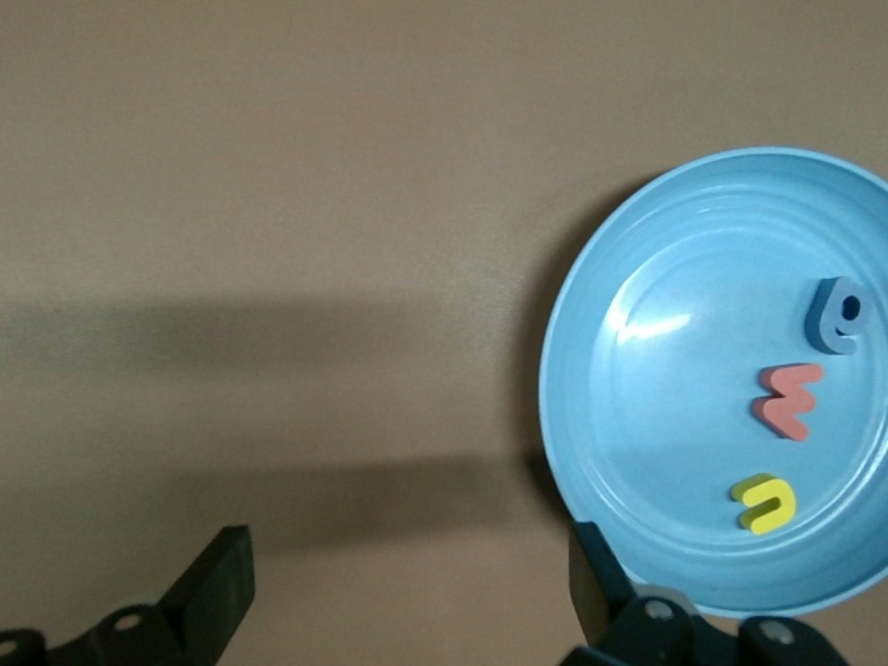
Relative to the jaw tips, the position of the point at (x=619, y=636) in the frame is lower.
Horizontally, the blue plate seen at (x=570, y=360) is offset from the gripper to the right.
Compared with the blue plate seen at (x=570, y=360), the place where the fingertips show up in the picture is lower.
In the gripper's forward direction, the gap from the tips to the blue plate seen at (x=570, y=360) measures 6.5 cm.
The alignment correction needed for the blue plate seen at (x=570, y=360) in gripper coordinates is 6.3 cm right and 4.2 cm up.
